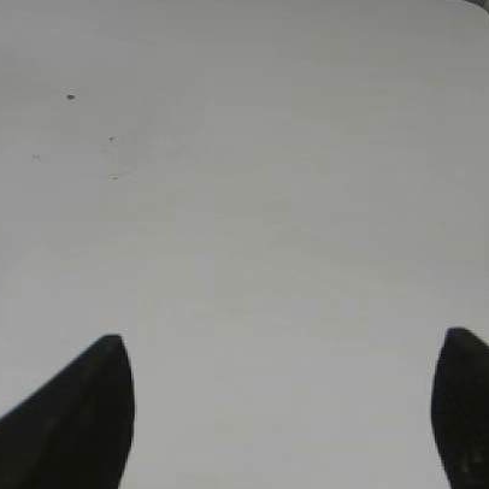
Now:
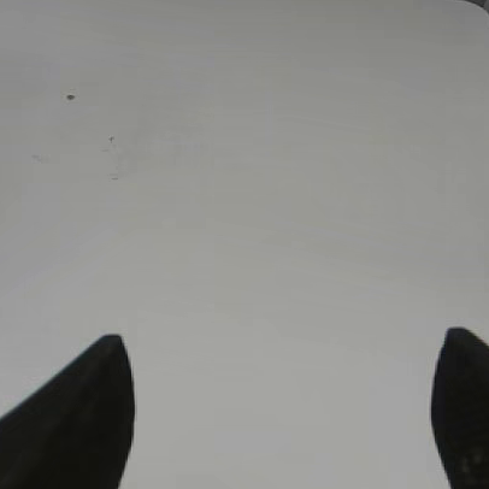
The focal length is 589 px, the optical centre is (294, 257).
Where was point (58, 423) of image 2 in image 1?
on the gripper
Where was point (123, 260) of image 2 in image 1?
[122, 260]
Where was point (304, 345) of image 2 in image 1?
[303, 345]
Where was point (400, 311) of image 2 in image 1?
[400, 311]
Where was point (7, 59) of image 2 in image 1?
[6, 58]
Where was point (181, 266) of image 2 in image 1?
[180, 266]
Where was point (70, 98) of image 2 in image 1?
[69, 97]
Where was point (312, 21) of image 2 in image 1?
[312, 20]
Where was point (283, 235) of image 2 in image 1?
[283, 235]
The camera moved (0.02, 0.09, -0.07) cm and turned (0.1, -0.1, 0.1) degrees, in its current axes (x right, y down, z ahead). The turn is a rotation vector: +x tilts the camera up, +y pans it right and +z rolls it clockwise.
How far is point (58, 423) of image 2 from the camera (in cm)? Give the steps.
In image 1: it moves with the camera, so can't triangulate
Depth by eye ≈ 8.5 cm
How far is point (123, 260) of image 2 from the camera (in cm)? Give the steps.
In image 1: (122, 260)
Lens distortion: small
Corrected for the turn = (122, 260) rotated by (-0.1, 0.1, -0.1) degrees = (123, 261)
Parallax in y = 261 - 260 = 1 px, too small to triangulate
Depth by eye ≈ 38.1 cm
